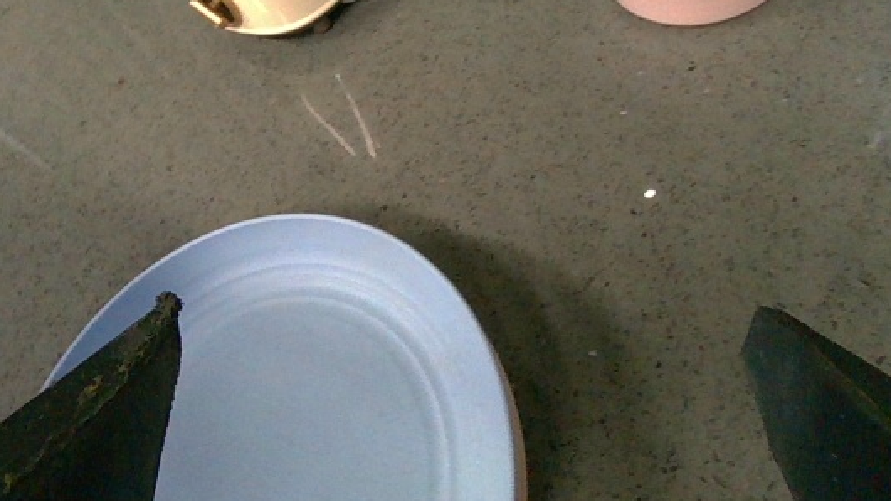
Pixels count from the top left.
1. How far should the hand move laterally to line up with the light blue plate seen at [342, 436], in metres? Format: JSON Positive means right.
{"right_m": -0.033}
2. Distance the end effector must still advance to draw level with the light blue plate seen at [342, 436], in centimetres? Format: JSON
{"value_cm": 10.9}
